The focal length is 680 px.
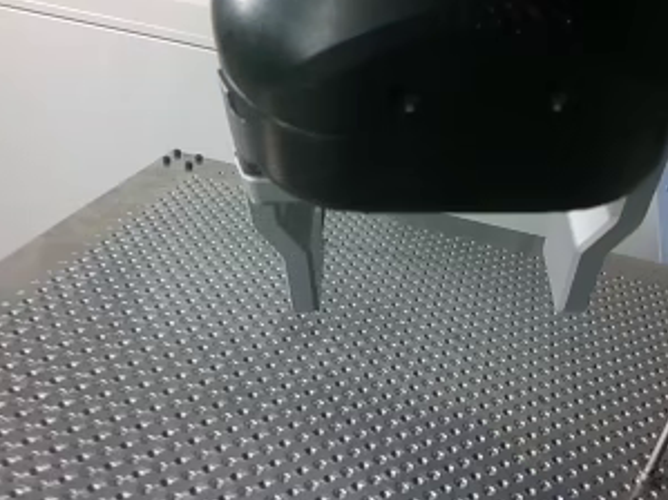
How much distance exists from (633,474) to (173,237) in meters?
0.500

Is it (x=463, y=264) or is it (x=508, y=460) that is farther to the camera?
(x=463, y=264)

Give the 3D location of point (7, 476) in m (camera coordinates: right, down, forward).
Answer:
(-0.206, 0.144, 0.445)

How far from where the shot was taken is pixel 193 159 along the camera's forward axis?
935 millimetres

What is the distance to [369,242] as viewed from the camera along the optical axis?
788 millimetres

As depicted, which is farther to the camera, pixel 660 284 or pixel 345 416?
pixel 660 284

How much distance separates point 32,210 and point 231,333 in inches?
49.71

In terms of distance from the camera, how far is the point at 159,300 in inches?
24.98

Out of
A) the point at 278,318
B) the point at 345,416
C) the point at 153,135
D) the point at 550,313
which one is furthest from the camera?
the point at 153,135

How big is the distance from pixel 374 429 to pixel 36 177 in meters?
1.361

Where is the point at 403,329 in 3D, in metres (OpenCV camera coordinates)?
(0.066, 0.075, 0.640)

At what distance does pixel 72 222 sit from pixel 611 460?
0.572 meters

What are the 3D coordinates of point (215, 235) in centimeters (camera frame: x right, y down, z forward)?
(-12.9, -1.6, 75.6)

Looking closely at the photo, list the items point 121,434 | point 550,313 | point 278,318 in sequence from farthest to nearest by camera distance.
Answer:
point 550,313
point 278,318
point 121,434

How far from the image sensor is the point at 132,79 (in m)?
1.454

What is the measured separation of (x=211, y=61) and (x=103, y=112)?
28.8cm

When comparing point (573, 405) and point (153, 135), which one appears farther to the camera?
point (153, 135)

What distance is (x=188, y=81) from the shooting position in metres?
1.423

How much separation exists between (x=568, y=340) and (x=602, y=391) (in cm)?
7.5

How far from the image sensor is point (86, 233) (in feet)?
2.373

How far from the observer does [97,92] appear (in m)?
1.491

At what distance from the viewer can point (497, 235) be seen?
0.847 m

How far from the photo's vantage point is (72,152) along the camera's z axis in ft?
5.180
